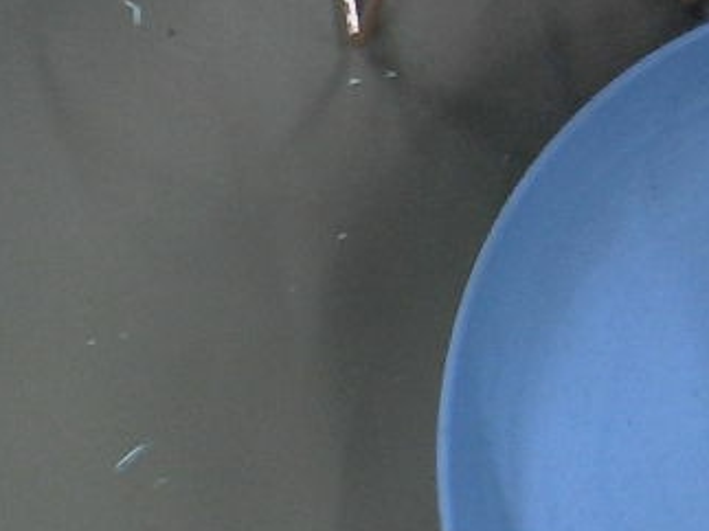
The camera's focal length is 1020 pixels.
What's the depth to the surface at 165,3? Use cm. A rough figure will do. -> 27 cm
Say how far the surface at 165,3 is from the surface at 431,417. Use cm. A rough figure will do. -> 13 cm
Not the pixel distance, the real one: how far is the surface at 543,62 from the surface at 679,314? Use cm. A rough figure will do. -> 7 cm
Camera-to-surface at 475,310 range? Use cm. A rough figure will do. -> 24 cm
